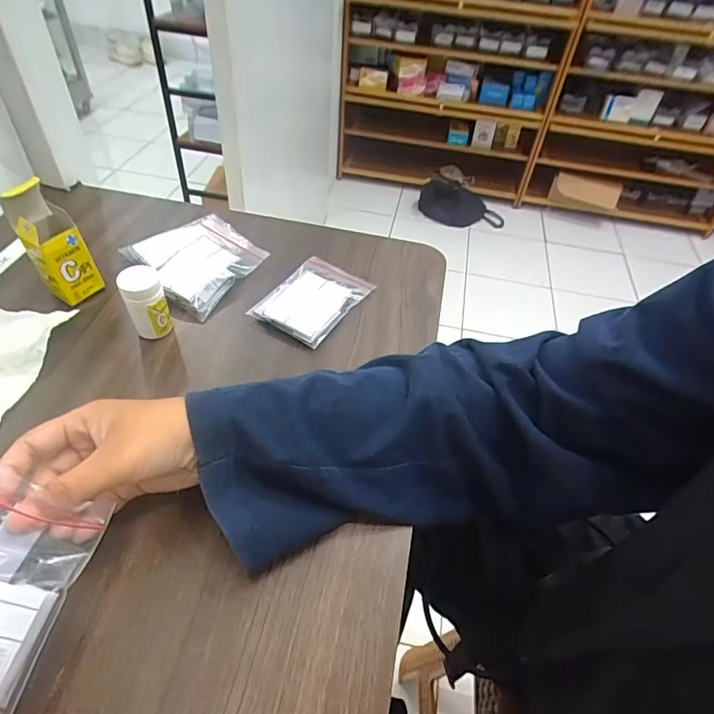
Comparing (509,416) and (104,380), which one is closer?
(509,416)

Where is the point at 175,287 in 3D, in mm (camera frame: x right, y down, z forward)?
(-154, -59, 403)

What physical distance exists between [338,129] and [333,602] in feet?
6.593

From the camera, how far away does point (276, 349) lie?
389 millimetres

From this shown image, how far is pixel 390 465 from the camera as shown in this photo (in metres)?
0.288

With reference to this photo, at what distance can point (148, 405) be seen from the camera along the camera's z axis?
26.8cm

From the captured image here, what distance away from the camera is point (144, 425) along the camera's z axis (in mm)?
254

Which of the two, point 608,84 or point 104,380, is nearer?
point 104,380

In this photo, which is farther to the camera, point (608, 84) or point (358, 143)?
point (358, 143)

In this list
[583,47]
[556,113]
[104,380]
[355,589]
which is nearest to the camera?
[355,589]

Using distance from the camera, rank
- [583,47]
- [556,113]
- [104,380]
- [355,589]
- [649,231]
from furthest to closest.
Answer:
[649,231] → [556,113] → [583,47] → [104,380] → [355,589]

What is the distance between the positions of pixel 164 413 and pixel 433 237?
1902 mm

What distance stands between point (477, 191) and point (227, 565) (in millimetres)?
2048

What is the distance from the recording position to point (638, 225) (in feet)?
6.601

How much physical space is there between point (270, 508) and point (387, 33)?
2.281m

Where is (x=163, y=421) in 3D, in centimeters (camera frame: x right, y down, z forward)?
(-10.4, 3.5, 25.7)

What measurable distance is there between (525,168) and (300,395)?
2.029 m

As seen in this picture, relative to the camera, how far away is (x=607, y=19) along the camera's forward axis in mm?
1534

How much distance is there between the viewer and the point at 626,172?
1956mm

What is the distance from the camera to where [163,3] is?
4.334 ft

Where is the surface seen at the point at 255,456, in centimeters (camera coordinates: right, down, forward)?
(-5.8, 5.7, 27.1)

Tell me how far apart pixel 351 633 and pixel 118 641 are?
4.72 inches

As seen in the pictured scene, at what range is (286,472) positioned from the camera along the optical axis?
0.889 ft
